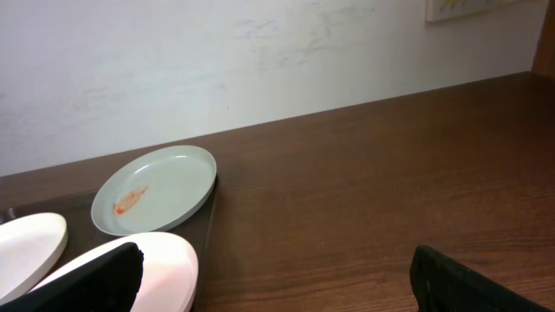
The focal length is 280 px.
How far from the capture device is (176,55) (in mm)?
538

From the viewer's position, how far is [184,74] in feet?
1.824

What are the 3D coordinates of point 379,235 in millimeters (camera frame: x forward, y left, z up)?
(295, -110, -85)

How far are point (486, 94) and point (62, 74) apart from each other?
2.697 ft

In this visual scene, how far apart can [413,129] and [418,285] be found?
430 mm

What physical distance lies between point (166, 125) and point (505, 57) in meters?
0.713

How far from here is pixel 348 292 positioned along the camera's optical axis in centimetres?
24.8

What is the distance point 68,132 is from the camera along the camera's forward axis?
609 millimetres

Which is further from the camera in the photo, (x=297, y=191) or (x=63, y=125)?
(x=63, y=125)

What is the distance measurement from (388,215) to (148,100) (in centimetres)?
50.3

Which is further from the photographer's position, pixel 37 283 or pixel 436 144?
pixel 436 144

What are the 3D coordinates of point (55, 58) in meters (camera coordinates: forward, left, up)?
(0.533, 0.421, 0.185)

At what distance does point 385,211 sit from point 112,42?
550 mm

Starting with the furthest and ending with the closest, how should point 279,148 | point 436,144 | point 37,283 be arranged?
point 279,148
point 436,144
point 37,283

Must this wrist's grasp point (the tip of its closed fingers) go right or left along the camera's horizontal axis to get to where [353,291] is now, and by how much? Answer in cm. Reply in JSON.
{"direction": "right", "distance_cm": 7.0}

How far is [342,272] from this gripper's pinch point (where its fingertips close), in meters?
0.199

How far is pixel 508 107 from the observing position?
471 mm

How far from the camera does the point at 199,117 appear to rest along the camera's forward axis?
0.602 m

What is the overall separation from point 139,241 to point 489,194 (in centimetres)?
40.6

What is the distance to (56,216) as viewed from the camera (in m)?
0.416

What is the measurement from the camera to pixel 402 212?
0.316 metres

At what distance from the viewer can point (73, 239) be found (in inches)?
15.33

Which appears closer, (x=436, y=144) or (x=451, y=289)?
(x=451, y=289)

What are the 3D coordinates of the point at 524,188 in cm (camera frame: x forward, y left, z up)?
(31.1, -27.9, -3.8)

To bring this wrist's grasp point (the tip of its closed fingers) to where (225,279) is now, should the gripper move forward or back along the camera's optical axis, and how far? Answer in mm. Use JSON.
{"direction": "forward", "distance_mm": 190}

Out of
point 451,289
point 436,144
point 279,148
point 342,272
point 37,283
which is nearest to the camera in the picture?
point 451,289

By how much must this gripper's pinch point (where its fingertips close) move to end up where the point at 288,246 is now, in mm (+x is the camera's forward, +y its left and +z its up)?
(211, -15, -65)
